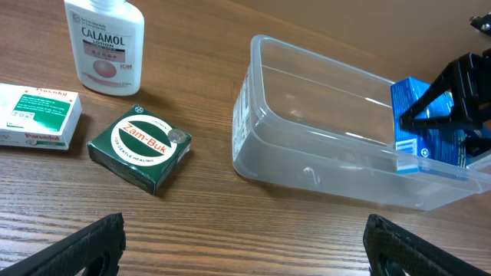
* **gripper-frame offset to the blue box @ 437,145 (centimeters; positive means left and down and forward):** -21.9, +5.8, +17.9
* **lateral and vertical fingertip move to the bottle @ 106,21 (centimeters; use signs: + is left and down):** +11.7, -6.9
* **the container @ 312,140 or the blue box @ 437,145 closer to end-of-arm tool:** container
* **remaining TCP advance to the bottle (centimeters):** 15.8
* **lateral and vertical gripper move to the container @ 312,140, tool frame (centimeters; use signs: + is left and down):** -5.7, +2.2
